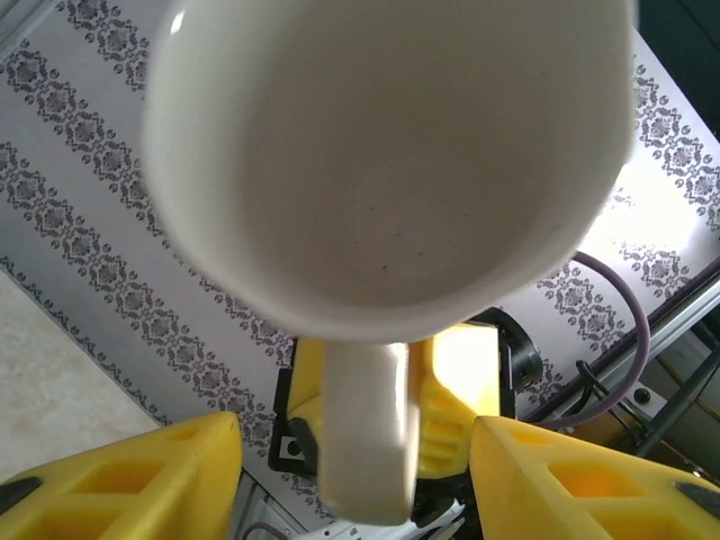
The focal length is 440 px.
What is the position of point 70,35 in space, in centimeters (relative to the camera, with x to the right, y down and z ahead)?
(-42.4, -35.8, 65.8)

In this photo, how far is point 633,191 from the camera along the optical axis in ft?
2.260

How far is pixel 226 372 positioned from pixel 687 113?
0.835m

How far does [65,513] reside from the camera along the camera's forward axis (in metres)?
0.058

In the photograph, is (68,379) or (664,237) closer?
(68,379)

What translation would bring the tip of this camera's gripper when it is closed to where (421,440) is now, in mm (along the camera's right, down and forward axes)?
(20, 16, 41)

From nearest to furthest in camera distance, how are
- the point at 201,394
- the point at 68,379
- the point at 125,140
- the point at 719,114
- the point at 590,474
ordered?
the point at 590,474 < the point at 68,379 < the point at 125,140 < the point at 201,394 < the point at 719,114

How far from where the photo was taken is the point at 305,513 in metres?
0.752

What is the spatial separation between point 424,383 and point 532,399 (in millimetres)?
700

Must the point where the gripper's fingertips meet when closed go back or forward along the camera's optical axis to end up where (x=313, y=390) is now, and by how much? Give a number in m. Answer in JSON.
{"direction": "forward", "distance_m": 0.087}

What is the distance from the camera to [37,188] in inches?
26.96

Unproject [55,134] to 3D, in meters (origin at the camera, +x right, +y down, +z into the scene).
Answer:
(-0.458, -0.215, 0.676)

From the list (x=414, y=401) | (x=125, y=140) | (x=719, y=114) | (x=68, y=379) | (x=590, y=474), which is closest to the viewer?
(x=590, y=474)

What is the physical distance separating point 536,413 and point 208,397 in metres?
0.543

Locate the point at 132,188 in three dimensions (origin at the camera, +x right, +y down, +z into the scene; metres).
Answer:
(-0.344, -0.133, 0.687)

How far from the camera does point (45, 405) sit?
0.519m

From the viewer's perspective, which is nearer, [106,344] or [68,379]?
[68,379]

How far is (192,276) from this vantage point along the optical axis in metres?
0.704

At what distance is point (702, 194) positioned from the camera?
69.6cm

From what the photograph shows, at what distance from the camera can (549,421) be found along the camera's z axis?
2.269ft

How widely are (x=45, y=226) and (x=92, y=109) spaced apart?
19.8 centimetres

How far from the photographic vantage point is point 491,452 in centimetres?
8.1

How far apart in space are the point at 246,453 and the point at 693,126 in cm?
88.6

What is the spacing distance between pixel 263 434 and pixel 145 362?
0.744 feet

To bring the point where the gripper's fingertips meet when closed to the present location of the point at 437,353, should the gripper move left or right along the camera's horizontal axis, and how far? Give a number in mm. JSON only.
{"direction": "right", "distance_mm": 22}

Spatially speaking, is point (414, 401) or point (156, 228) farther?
point (156, 228)

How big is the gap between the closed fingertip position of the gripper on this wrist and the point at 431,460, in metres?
0.060
